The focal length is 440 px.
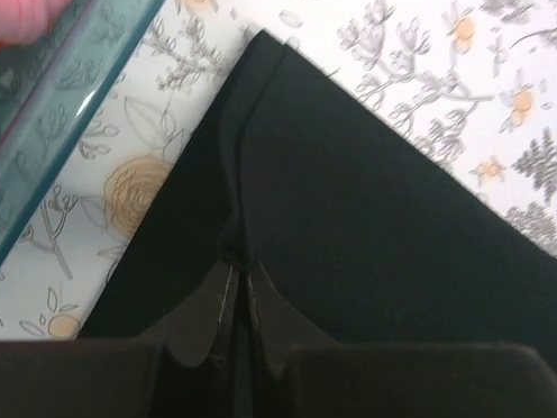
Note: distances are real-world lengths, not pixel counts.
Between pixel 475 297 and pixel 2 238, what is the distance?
0.843 ft

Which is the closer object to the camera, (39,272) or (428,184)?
(39,272)

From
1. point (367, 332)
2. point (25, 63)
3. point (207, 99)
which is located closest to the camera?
point (25, 63)

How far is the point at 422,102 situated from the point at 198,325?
192mm

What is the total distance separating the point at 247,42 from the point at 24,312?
15.3cm

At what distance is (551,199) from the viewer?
0.283 meters

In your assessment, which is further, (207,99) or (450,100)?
(450,100)

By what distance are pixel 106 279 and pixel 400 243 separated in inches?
6.16

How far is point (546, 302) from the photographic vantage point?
290mm

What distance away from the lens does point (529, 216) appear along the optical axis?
278 mm

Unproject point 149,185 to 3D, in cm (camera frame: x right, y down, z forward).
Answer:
(-5.7, -1.0, 19.0)

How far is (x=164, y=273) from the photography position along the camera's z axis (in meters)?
0.197

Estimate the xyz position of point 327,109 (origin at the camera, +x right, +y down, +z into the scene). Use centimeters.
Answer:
(2.4, -4.9, 21.8)

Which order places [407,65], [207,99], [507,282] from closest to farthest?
[207,99] < [407,65] < [507,282]

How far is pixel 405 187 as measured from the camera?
24.3 centimetres

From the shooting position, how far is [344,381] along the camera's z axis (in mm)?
36

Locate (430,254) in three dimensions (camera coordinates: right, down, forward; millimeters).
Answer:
(86, 26, 258)

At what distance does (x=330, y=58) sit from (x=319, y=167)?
53 mm

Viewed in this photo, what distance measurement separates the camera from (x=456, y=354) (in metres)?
0.038

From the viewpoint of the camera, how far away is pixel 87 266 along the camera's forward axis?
18.3 centimetres

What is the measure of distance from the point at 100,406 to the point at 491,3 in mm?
281

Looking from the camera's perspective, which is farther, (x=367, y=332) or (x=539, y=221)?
(x=539, y=221)

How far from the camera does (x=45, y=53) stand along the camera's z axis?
16.8cm
